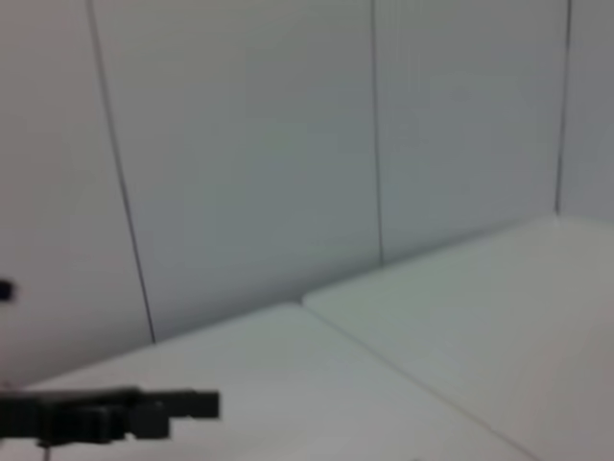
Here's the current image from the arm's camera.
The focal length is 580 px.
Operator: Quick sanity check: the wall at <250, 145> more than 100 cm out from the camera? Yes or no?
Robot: No.
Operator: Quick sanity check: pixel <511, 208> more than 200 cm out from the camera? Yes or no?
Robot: No.
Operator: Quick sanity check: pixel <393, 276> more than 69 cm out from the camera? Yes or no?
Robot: Yes.
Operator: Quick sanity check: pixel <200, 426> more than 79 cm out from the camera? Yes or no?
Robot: No.
